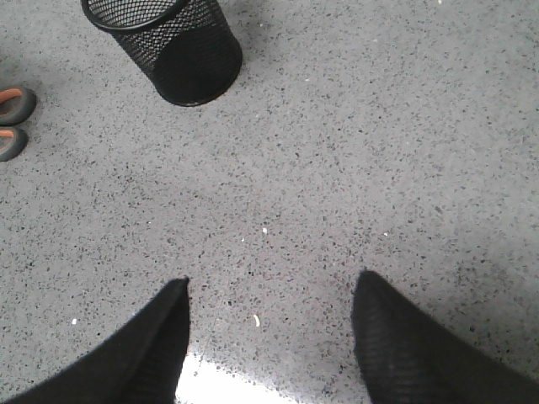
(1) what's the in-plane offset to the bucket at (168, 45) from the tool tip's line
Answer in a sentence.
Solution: The move is 7.0 cm left and 6.6 cm up.
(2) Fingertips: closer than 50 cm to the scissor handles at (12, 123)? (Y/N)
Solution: Y
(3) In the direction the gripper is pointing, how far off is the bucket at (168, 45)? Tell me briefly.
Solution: Still 20.9 cm.
